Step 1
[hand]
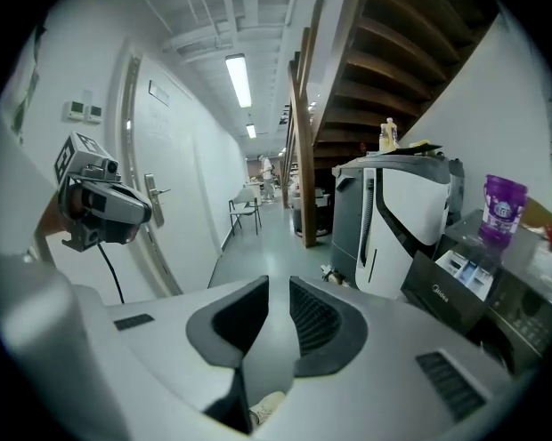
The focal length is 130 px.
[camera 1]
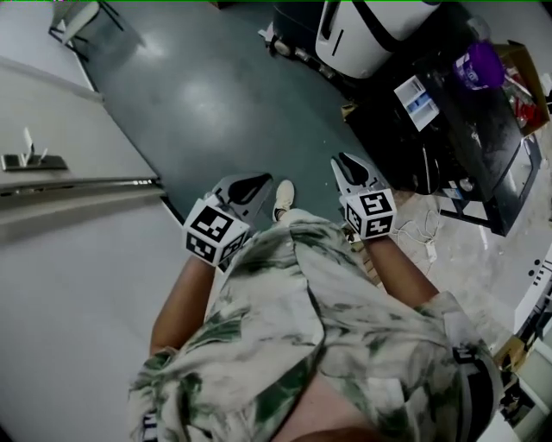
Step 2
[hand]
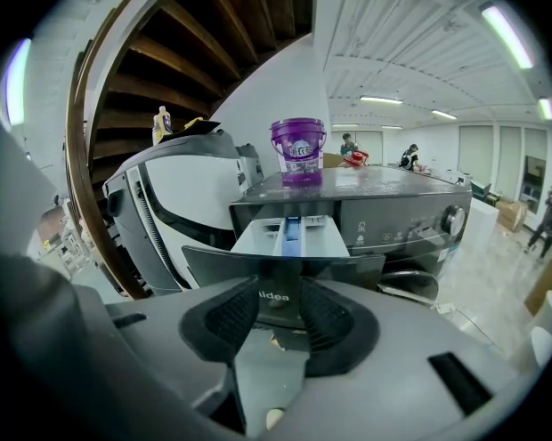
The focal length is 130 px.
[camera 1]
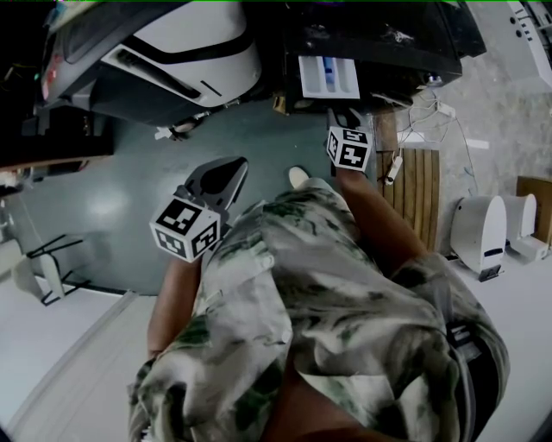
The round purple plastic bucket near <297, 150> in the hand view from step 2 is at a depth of 0.34 m.
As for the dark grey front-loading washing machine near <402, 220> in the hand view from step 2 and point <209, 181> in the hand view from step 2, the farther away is point <209, 181> in the hand view from step 2.
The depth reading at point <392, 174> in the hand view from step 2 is 0.34 m.
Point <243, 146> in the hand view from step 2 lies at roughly 1.16 m from the camera.
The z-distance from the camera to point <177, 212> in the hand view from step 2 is 0.41 m.
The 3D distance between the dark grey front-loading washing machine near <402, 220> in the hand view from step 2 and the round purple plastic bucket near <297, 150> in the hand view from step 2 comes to 0.30 m.
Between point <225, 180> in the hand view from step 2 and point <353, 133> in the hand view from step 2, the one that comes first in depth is point <225, 180> in the hand view from step 2.
